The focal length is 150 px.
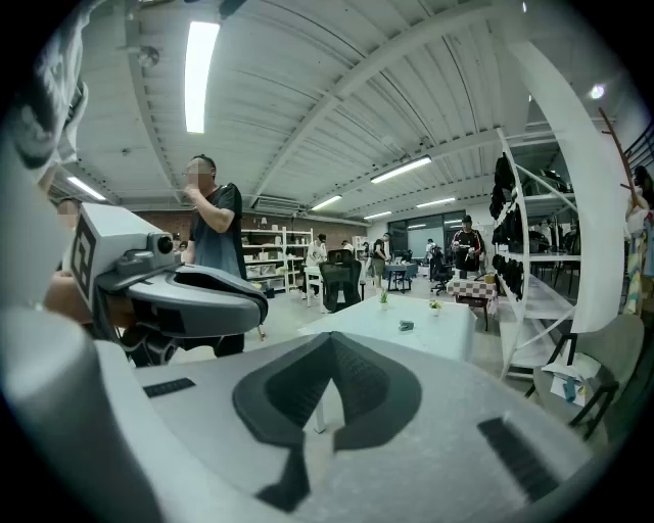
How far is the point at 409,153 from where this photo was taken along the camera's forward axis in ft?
7.865

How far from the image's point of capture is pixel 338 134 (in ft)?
6.663

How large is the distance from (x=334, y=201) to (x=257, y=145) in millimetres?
3325

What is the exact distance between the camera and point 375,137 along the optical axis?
206.9 cm

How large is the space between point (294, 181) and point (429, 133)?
3037 millimetres

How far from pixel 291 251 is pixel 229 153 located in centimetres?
331.4

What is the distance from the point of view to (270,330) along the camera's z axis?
2.213 m

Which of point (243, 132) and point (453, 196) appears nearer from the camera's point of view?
point (243, 132)

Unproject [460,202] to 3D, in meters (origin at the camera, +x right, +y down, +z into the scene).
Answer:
(4.700, -1.966, 4.311)

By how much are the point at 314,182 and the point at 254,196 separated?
1.643 metres

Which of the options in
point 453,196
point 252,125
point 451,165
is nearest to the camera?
point 252,125

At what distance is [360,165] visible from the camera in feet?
9.825

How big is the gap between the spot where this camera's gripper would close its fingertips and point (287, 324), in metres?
2.668

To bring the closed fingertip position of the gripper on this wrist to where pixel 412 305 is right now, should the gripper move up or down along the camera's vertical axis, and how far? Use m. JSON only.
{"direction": "down", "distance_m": 0.247}

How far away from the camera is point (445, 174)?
3004 millimetres

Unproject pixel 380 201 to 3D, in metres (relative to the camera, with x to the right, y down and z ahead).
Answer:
(1.855, -2.008, 5.156)

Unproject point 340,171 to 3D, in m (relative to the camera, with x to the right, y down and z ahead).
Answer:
(0.271, -1.965, 3.196)

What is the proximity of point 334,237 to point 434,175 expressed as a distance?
4.012 meters

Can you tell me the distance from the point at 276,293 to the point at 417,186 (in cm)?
527.8

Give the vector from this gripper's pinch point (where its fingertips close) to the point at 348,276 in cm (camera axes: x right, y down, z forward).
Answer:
(25.9, 18.1, 179.0)

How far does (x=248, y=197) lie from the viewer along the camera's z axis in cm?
415.0

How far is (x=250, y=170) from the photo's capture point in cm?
281.2

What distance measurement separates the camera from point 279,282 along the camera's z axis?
4.502 metres

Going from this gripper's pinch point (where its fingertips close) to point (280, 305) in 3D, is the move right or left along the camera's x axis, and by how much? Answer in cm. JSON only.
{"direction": "left", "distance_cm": 110.7}

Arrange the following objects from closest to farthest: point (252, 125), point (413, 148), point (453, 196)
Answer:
point (252, 125) → point (413, 148) → point (453, 196)

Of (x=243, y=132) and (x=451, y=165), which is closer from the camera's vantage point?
(x=243, y=132)

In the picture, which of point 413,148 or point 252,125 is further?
point 413,148
